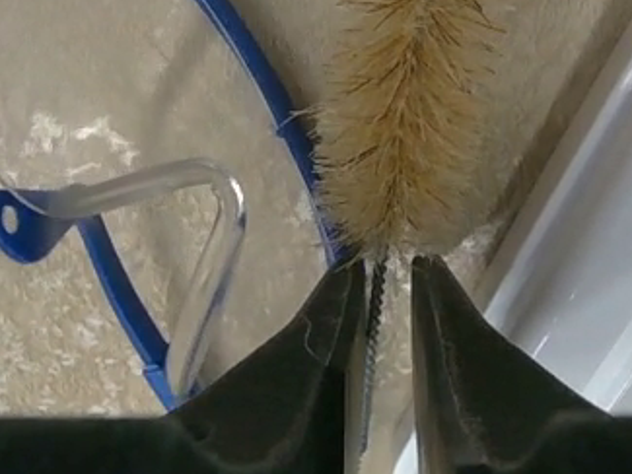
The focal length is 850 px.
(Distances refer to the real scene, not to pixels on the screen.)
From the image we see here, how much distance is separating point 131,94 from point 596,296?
0.282 feet

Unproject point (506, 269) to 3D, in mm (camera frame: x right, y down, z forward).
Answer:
(34, 6, 149)

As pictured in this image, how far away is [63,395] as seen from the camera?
7.25 inches

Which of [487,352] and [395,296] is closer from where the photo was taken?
[487,352]

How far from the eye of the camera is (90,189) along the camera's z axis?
0.157 metres

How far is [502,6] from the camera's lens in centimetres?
12.6

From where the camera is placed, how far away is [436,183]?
132 mm

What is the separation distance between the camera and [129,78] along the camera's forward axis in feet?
0.476

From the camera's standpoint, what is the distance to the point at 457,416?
0.260 ft

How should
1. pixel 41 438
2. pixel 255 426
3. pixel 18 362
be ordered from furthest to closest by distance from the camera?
pixel 18 362 > pixel 255 426 > pixel 41 438

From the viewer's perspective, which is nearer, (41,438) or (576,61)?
(41,438)

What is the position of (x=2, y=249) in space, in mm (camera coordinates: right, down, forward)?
(-57, 2, 160)

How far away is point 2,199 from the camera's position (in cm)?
15.8

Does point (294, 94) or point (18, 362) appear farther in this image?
point (18, 362)

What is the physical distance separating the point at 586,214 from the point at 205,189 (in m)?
0.067

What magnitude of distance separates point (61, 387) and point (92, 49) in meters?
0.075

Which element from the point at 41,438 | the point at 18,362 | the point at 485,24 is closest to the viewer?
the point at 41,438

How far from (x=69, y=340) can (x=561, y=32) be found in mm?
113

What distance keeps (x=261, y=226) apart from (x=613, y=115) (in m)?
0.065

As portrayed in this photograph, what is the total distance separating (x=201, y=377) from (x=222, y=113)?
57 mm

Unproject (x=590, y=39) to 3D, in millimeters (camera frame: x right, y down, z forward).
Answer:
(44, -31, 130)

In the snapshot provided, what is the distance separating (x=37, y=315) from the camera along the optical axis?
17.4 centimetres

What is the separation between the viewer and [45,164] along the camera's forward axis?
0.156m
